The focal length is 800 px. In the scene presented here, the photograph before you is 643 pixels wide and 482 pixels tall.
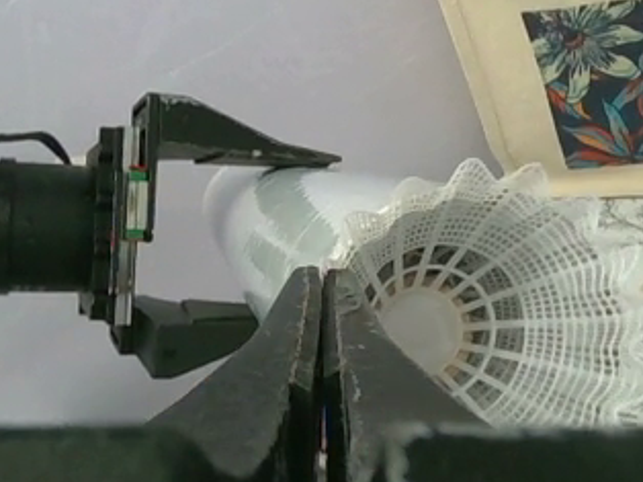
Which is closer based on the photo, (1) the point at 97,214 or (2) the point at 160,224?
(1) the point at 97,214

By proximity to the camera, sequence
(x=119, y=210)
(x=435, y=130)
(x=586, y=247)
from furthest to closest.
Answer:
(x=435, y=130)
(x=119, y=210)
(x=586, y=247)

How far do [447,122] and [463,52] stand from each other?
0.129 m

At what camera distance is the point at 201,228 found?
2.152 feet

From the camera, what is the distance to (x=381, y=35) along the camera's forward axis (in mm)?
661

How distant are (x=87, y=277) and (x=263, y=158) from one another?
0.292 feet

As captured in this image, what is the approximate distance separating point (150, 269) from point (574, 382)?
51.8cm

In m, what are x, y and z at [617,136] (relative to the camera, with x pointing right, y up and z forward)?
(0.218, 0.077, 0.583)

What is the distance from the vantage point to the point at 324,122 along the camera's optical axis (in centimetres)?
66.9

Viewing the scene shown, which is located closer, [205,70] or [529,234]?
[529,234]

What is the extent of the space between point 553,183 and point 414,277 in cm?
49.1

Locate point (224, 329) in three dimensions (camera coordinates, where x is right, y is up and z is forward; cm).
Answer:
(-4.0, -3.6, 33.3)

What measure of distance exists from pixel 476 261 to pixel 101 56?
47.1 centimetres

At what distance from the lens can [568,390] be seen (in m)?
0.171

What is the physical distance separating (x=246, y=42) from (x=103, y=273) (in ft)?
1.102

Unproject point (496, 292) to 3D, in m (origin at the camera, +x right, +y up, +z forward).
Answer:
(0.038, -0.011, 0.177)

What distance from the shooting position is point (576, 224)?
166 millimetres

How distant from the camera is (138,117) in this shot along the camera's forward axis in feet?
1.092

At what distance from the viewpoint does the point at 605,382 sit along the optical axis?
0.550ft

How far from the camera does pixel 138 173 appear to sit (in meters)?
0.318

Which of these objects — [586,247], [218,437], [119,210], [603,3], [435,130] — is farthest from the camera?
[435,130]

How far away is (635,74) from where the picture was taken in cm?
54.3

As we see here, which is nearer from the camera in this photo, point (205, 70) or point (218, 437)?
point (218, 437)
